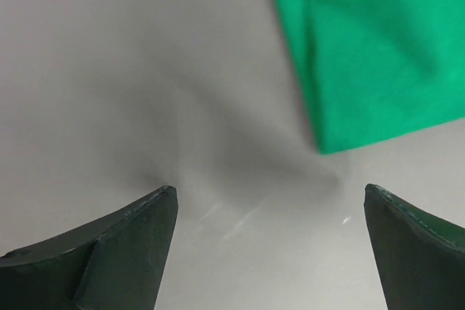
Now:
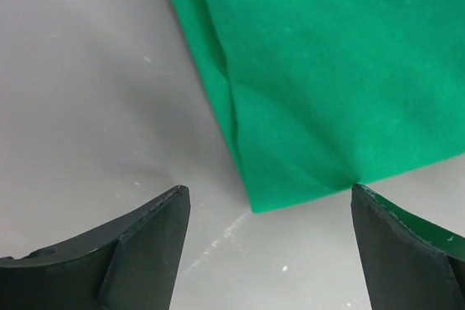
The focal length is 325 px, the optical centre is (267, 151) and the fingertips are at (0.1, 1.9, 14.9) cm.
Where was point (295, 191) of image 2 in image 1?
[375, 127]
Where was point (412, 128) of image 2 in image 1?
out of view
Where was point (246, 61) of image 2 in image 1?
out of view
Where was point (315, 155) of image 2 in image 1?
[404, 81]
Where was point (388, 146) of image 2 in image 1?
out of view
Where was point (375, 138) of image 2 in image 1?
out of view
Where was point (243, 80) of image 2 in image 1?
out of view
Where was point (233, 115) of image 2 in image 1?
[310, 39]
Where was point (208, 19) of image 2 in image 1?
out of view
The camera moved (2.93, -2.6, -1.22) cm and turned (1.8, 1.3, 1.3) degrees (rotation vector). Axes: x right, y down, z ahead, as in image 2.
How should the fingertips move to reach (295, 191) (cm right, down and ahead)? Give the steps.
In image 1: (375, 127)
Lens distortion: small
Corrected for the turn = (375, 127) rotated by (-1.8, -1.3, -1.3) degrees = (366, 135)
Parallax in x = 366 - 295 = 71 px
Pixels from centre = 366 - 267 = 99 px
Depth = (focal length * move right - pixels from centre * move ahead) / parallax = (325 * 2.93 - 99 * (-1.22)) / 71 = (952.25 - (-120.78)) / 71 = 1073.03 / 71 = 15.1 cm
Right of the camera = (x - centre x) * depth / focal length = (295 - 267) * 15.1 / 325 = 1.3 cm
Down from the camera = (y - centre y) * depth / focal length = (191 - 151) * 15.1 / 325 = 1.9 cm
Offset = (right, down, depth) - fingertips = (1.3, 1.9, 15.1) - (0.1, 1.9, 14.9) = (1.2, 0.0, 0.2) cm
If I closed now, would that point be between the fingertips? yes
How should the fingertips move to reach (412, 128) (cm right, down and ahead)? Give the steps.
In image 1: out of view, so can't triangulate
Depth by eye: about 13.1 cm
Right of the camera = (x - centre x) * depth / focal length = (412 - 267) * 13.1 / 325 = 5.8 cm
Down from the camera = (y - centre y) * depth / focal length = (128 - 151) * 13.1 / 325 = -0.9 cm
Offset = (right, down, depth) - fingertips = (5.8, -0.9, 13.1) - (0.1, 1.9, 14.9) = (5.7, -2.8, -1.8) cm
If I closed now, would that point be between the fingertips? no
